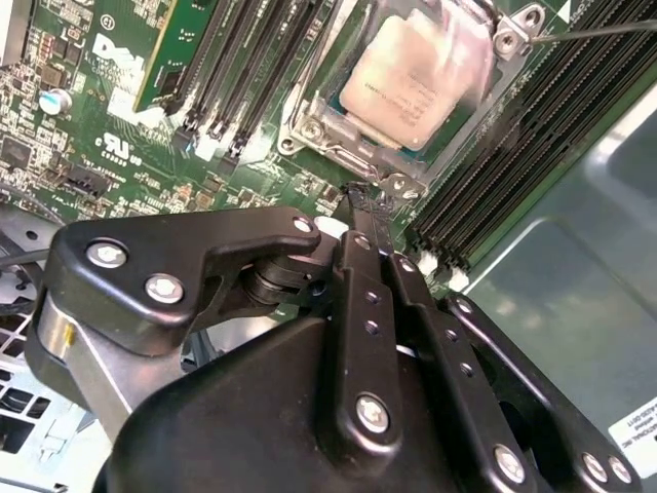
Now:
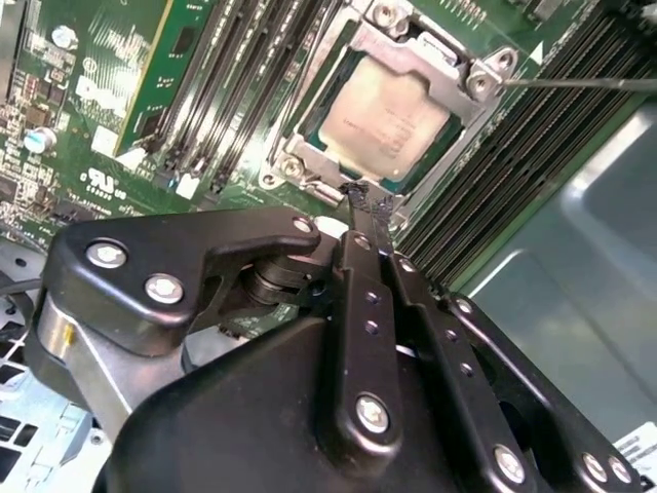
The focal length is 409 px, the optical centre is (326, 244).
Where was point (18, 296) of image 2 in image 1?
[30, 266]
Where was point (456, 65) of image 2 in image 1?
[482, 21]
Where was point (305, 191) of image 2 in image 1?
[325, 156]
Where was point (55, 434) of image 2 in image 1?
[68, 408]
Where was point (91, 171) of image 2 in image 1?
[107, 135]
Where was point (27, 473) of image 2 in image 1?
[40, 445]
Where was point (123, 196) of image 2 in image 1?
[139, 162]
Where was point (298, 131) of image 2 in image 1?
[319, 94]
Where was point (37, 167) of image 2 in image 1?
[51, 132]
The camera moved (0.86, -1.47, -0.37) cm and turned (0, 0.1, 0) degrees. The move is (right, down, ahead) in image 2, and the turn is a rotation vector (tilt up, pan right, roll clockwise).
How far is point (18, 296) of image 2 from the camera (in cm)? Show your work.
Same point in image 1: (30, 266)
Lens distortion: small
With the camera's turn undone = (30, 266) rotated by (0, -0.1, 0) degrees = (29, 266)
Shift in y = 266 - 296 = -30 px
Pixels from centre = 266 - 244 = 22 px
Depth = (focal length · move down - pixels from centre · move ahead) / shift = (409 · (-1.47) - 22 · (-0.37)) / (-30) = (-601.23 - (-8.14)) / (-30) = -593.09 / (-30) = 19.8 cm
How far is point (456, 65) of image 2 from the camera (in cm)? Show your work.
Same point in image 1: (482, 21)
Lens distortion: small
With the camera's turn undone = (482, 21) rotated by (0, -0.1, 0) degrees = (481, 21)
Shift in y = 21 - 65 = -44 px
Pixels from centre = 21 - 244 = -223 px
Depth = (focal length · move down - pixels from centre · move ahead) / shift = (409 · (-1.47) - (-223) · (-0.37)) / (-44) = (-601.23 - 82.51) / (-44) = -683.74 / (-44) = 15.5 cm
